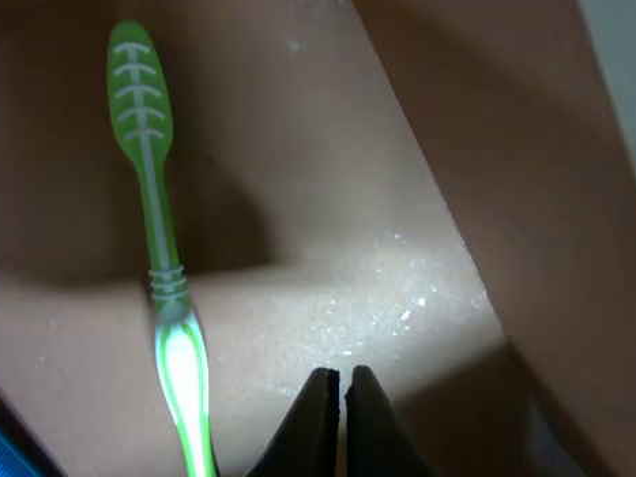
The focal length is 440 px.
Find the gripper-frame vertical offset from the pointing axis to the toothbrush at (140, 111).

The up/down move of the end effector in its own frame that lines it up with the toothbrush at (140, 111) is 5.3 centimeters up.

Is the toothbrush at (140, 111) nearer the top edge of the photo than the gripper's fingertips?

Yes.

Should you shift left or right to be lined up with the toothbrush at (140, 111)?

From the hand's current position, the toothbrush at (140, 111) is to the left.

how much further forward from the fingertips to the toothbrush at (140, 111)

Along where the gripper points, the separation between its tips and the toothbrush at (140, 111) is 3.0 centimeters.

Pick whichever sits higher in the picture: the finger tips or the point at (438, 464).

The finger tips are higher in the picture.

